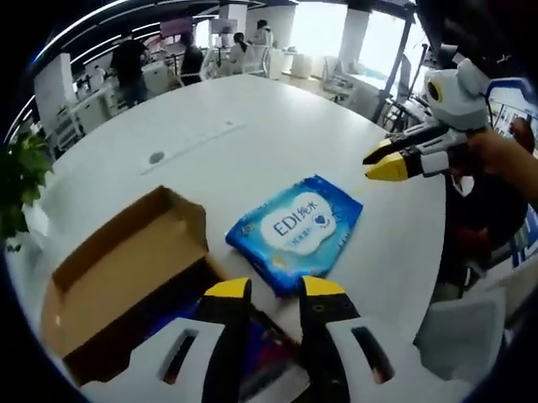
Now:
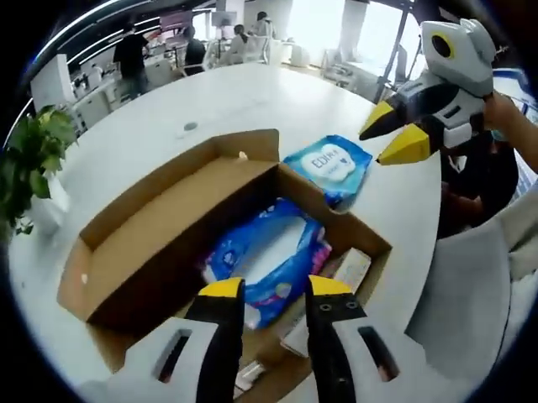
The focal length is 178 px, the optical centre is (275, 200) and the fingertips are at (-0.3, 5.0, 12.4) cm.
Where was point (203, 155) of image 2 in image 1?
[152, 207]
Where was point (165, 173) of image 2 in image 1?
[111, 230]
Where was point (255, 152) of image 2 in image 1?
[191, 226]
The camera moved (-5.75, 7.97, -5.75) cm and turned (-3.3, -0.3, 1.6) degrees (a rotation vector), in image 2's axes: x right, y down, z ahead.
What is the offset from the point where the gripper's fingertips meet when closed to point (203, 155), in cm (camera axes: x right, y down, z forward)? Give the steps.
In image 1: (152, 207)
Lens distortion: too large to triangulate
Depth ≈ 27.7 cm
Right of the camera ≈ -12.2 cm
Down from the camera ≈ -7.5 cm
From the fingertips = (right, down, depth) - fingertips = (-12.2, -7.5, 27.7) - (-0.3, 5.0, 12.4) = (-11.9, -12.5, 15.3) cm
Between the fingers? no
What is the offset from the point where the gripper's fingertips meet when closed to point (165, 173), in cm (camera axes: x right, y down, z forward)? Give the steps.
In image 1: (111, 230)
Lens distortion: too large to triangulate
Depth ≈ 23.8 cm
Right of the camera ≈ -17.3 cm
Down from the camera ≈ -4.2 cm
From the fingertips = (right, down, depth) - fingertips = (-17.3, -4.2, 23.8) - (-0.3, 5.0, 12.4) = (-17.0, -9.2, 11.4) cm
Between the fingers? no
